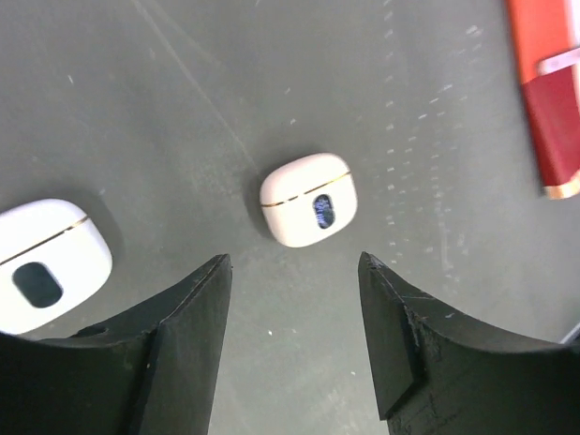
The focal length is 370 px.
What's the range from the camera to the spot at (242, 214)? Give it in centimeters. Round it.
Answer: 20 cm from the camera.
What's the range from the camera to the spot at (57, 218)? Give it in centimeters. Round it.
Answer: 14 cm from the camera.
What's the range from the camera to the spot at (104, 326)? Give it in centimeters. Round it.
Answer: 8 cm from the camera.
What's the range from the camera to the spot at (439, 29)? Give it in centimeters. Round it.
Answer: 25 cm from the camera.
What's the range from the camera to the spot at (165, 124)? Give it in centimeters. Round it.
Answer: 18 cm from the camera.
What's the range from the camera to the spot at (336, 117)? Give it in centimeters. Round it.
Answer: 22 cm from the camera.
